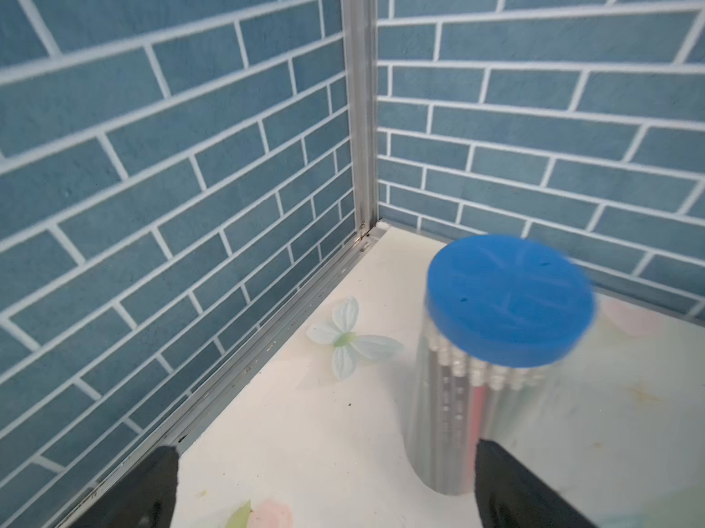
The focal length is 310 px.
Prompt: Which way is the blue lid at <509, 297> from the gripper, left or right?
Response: It's right for the blue lid at <509, 297>.

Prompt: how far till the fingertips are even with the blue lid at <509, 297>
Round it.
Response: Still 6 centimeters.

